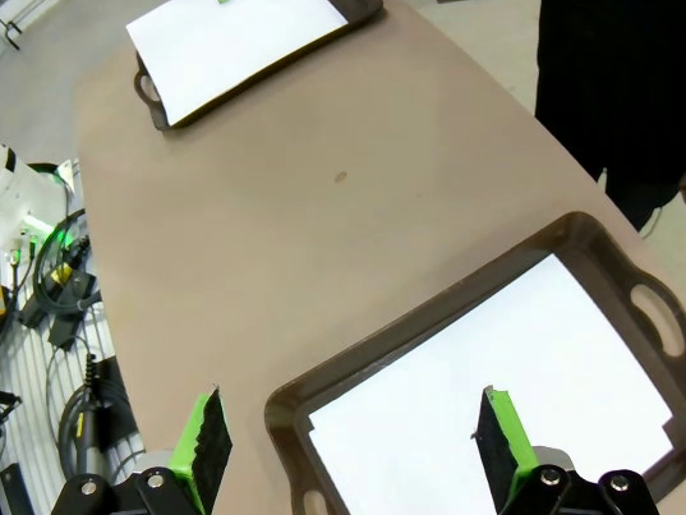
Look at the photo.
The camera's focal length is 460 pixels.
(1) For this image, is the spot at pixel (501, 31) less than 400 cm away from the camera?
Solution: Yes
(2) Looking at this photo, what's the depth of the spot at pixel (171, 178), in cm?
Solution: Around 62.1 cm
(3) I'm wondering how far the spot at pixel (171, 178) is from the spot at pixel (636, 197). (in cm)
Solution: Around 74.1 cm
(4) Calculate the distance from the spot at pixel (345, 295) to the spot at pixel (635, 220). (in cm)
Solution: Around 61.1 cm
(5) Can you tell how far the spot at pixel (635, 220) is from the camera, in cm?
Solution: Around 74.3 cm
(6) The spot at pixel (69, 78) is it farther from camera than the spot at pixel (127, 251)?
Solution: Yes
